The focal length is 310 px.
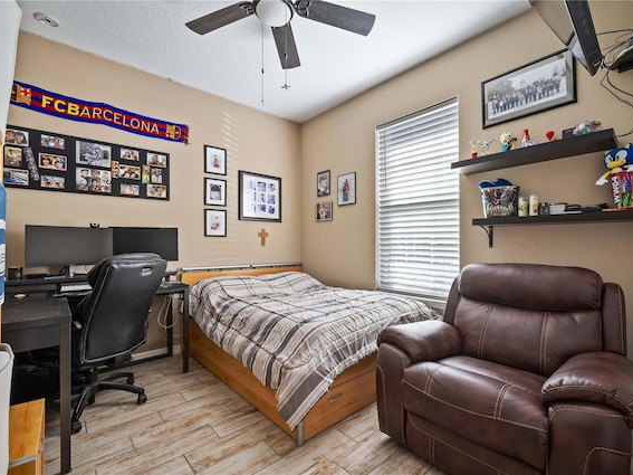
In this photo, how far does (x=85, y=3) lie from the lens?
236 cm

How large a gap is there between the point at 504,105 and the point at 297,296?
97.0 inches

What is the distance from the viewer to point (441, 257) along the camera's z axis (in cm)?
286

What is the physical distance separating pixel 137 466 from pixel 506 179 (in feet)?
10.0

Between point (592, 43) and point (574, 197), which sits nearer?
point (592, 43)

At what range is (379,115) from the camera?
344 cm

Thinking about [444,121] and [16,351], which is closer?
[16,351]

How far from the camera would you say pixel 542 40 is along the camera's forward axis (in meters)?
2.24

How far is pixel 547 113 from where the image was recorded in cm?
222

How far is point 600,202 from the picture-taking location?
1.97 metres

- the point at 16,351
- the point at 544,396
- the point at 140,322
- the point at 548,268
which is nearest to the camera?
the point at 544,396

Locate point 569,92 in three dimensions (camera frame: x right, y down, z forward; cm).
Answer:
(176, -101, 210)

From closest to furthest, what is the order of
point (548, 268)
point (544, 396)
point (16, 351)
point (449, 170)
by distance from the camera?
point (544, 396), point (16, 351), point (548, 268), point (449, 170)

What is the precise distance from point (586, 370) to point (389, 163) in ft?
8.27

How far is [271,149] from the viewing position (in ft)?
14.0

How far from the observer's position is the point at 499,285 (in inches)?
77.7

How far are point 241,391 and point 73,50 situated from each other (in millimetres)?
3318

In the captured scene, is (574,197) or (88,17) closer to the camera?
(574,197)

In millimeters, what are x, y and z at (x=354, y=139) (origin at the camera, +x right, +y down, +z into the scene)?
(462, -1180, 3734)

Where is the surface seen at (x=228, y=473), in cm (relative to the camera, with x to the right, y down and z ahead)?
(-45, 122, 164)

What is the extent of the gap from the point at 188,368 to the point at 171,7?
2977mm

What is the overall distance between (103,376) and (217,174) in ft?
7.43

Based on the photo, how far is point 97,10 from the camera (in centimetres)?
241
